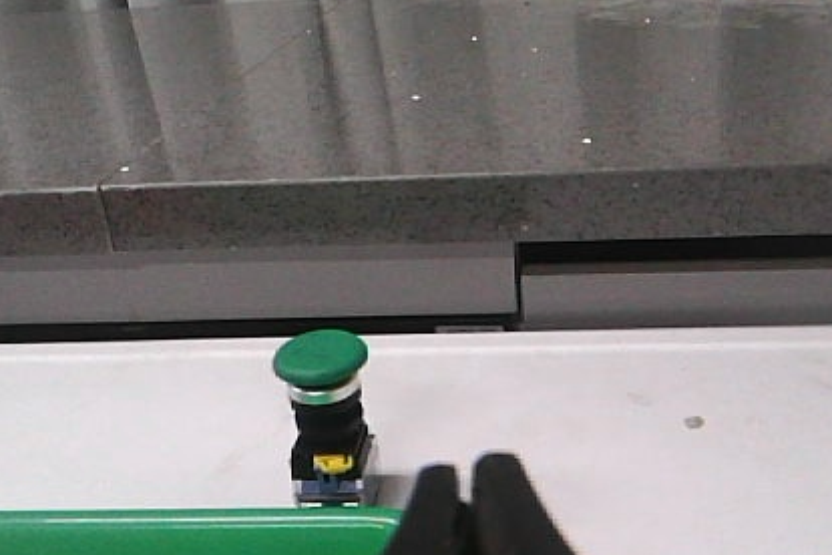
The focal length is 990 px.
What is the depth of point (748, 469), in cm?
43.6
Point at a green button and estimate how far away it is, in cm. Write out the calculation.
Location: (326, 356)
Endpoints: (276, 357), (366, 357)
Size in pixels = 366 - 276 = 90 px
True size ≈ 3.6 cm
Depth = focal length × true size / size in pixels = 990 × 3.6 / 90 = 39.6 cm
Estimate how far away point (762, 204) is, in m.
0.508
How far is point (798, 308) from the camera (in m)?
0.549
